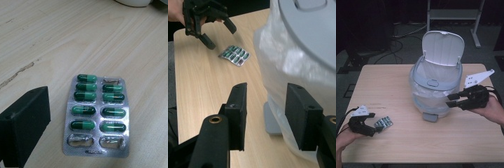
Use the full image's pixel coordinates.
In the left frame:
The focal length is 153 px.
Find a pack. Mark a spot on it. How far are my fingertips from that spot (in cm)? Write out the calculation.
Where the fingertips would meet: at (112, 93), depth: about 11.4 cm
Pack: at (97, 117), depth: about 13.9 cm
Ahead = object depth - fingertip depth = 13.9 - 11.4 = 2.5 cm
Right of the fingertips: about -1.1 cm
Down from the fingertips: about 2.3 cm
Total distance = sqrt(ahead^2 + right^2 + down^2) = sqrt(2.5^2 + (-1.1)^2 + 2.3^2) = 3.6 cm
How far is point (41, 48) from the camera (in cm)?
18.6
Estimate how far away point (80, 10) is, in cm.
23.1
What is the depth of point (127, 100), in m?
0.151
